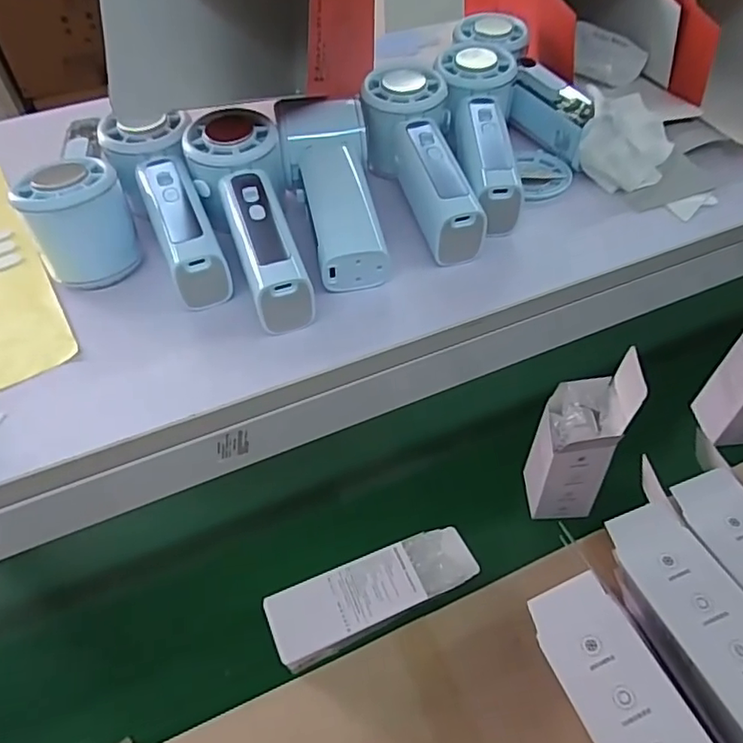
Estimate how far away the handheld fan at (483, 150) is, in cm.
39.8
